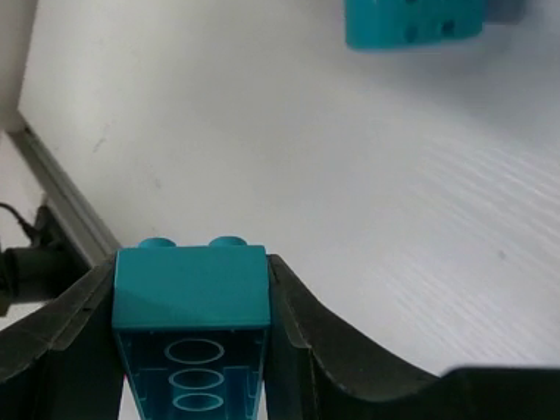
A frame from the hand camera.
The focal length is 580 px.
Q: So how far away from us is pixel x=68, y=87 in this picture, in mm?
A: 650 millimeters
Q: So how far away from us is pixel x=365, y=77 in this picture, in mm?
A: 335 millimeters
Q: So how far away from us is pixel x=203, y=366 in this picture, in mm?
A: 126 millimeters
Q: So how far away from us is pixel x=415, y=248 in this picture, in mm?
A: 311 millimeters
Q: So how far away from us is pixel x=316, y=34 in this picture, in mm?
A: 362 millimeters
